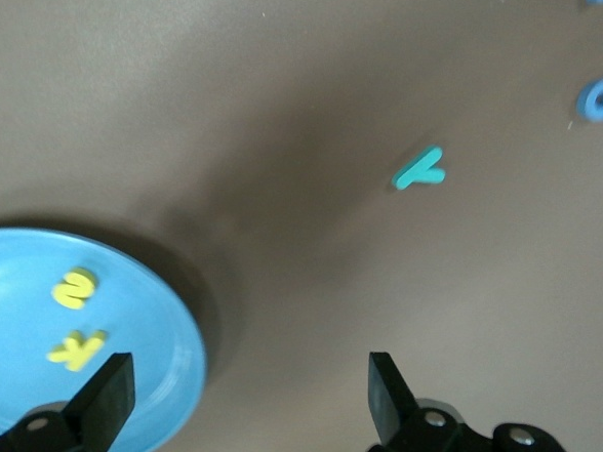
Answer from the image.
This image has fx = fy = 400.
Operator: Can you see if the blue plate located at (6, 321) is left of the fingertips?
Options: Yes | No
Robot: Yes
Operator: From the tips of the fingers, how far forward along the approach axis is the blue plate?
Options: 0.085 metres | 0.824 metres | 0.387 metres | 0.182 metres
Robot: 0.085 metres
